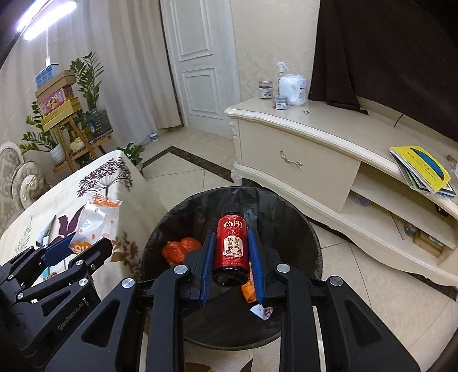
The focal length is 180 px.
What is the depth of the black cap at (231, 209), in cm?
14.4
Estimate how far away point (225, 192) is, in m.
0.33
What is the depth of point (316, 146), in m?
0.58
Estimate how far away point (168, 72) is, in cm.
155.5
